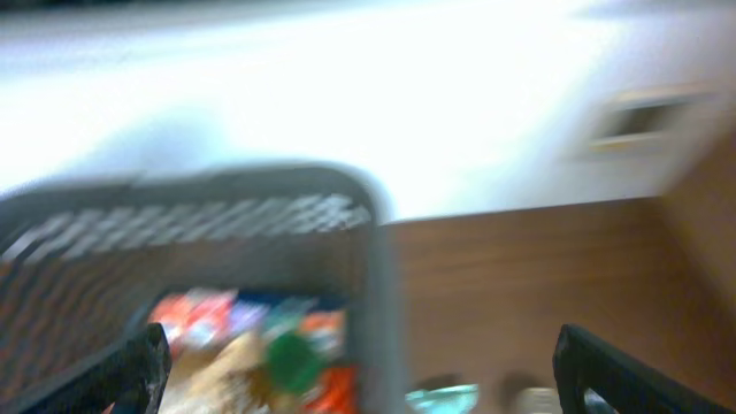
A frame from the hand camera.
Q: Can you tell how far the surface at (x=251, y=67) is from the camera?
A: 418 millimeters
Q: Next, the distance between the surface at (x=658, y=360) and the surface at (x=71, y=291).
A: 805 millimeters
Q: At what distance from the camera does the surface at (x=658, y=360) appear?
A: 537 millimeters
